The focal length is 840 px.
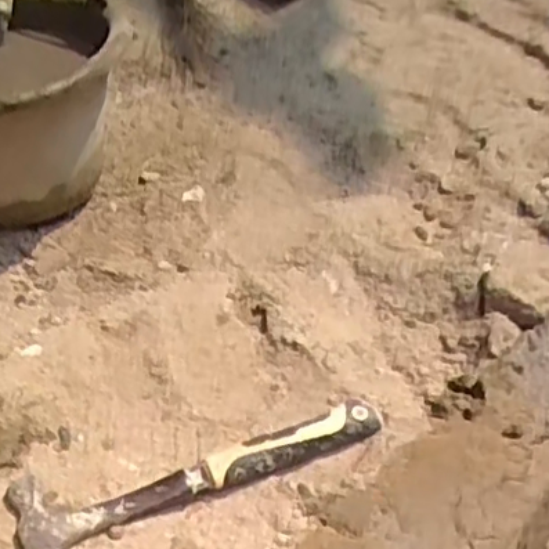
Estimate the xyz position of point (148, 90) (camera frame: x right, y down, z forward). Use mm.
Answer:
(-161, -234, 1072)

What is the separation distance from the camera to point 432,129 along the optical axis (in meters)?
1.013

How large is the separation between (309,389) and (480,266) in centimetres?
23.5

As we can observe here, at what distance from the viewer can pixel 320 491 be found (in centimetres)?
65.5

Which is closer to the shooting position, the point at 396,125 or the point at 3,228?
the point at 3,228

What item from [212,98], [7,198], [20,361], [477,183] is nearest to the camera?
[20,361]

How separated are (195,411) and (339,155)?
1.274 ft

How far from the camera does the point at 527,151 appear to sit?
3.229ft

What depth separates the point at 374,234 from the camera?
870mm

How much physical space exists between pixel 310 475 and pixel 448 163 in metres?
0.435

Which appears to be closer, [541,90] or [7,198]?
[7,198]

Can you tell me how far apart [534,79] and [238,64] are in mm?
373

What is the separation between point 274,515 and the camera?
2.099 ft

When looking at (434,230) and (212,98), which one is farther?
(212,98)

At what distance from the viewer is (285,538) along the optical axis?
623mm

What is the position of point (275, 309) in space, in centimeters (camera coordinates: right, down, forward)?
(0.1, 3.2, 77.1)

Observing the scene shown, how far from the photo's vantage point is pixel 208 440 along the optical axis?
0.689 metres

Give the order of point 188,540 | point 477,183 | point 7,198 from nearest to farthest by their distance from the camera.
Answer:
point 188,540
point 7,198
point 477,183

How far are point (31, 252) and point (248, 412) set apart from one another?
0.955ft

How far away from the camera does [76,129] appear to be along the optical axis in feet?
2.625

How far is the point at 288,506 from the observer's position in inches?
25.43

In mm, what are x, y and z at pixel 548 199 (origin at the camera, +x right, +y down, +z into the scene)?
(287, -78, 908)

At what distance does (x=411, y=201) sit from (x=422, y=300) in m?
0.147
